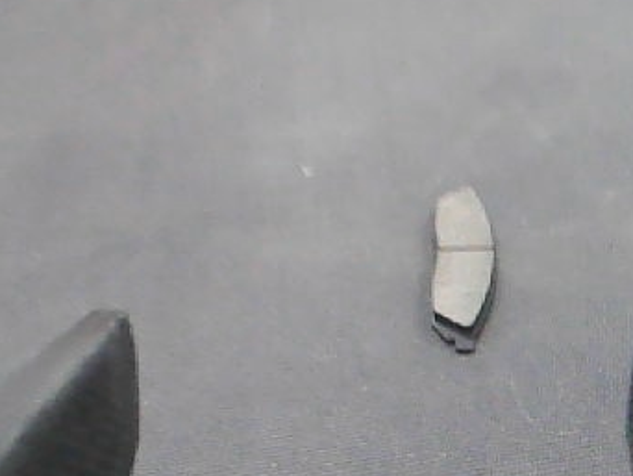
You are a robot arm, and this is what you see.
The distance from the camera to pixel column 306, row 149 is 61.7 centimeters.
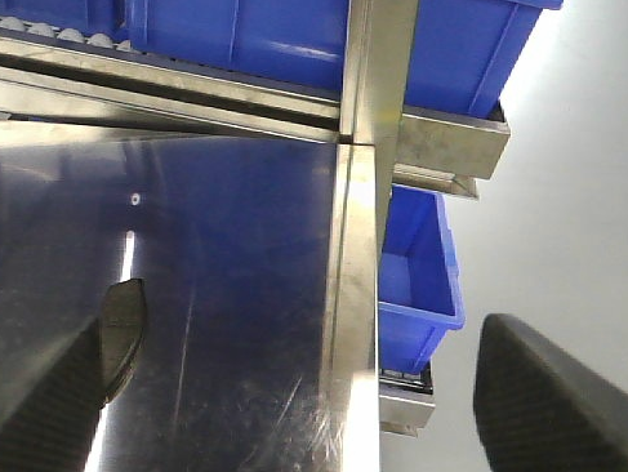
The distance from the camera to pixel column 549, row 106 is 219.5 centimeters.
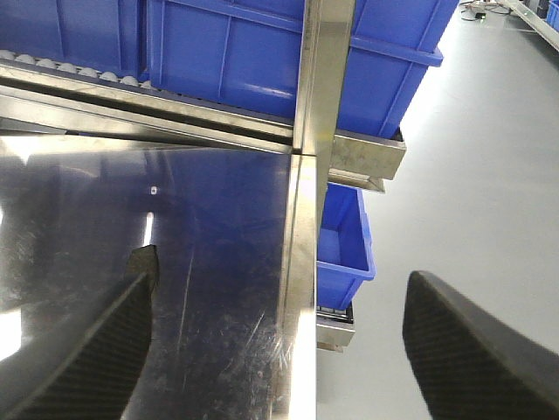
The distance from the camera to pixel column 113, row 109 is 68.3 centimeters.
